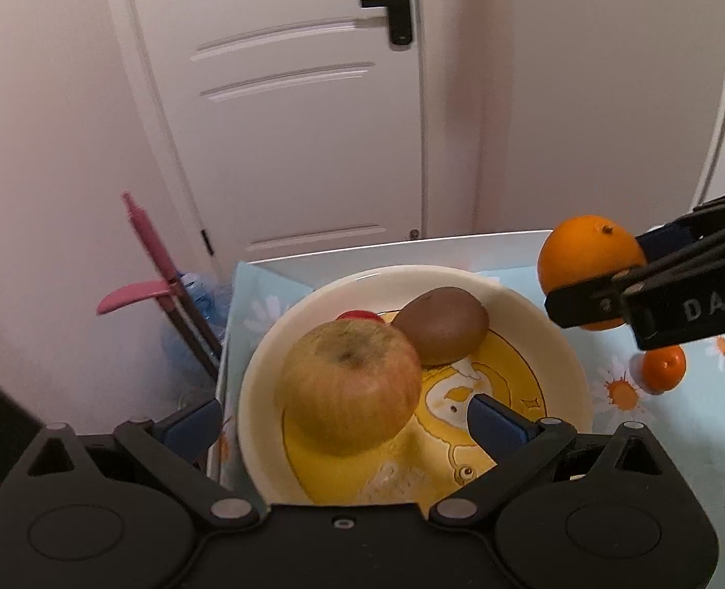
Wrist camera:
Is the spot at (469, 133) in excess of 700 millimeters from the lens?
Yep.
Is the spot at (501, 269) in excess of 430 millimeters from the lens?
Nope.
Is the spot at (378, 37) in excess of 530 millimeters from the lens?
Yep.
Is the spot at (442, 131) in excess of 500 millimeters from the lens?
Yep.
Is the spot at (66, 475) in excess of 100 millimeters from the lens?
Nope.
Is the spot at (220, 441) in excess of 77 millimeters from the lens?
Yep.
